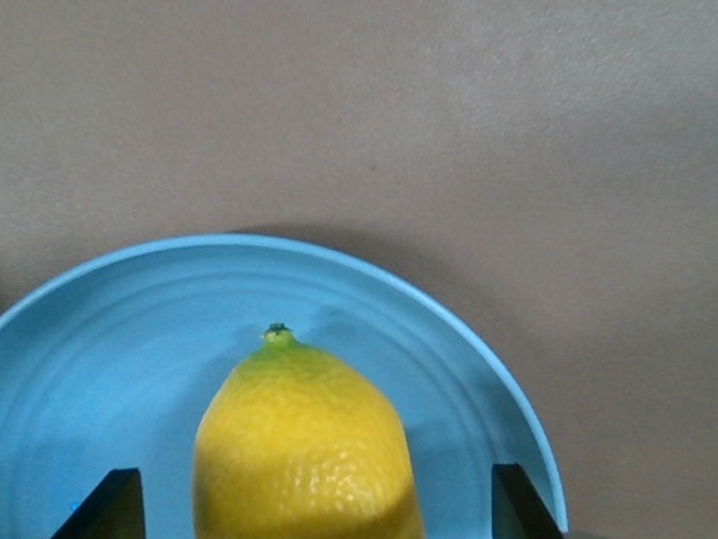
point (25,41) to point (689,69) dist (metres) = 0.202
point (294,425) distance from point (339,467) (metres) = 0.014
nearer to lens (point (339,467) / point (689,69)) = point (339,467)
range point (494,125) to point (685,190) (metres) = 0.064
distance camera to point (249,46) (metres) = 0.176
point (294,425) depth (from camera) (metres) = 0.135
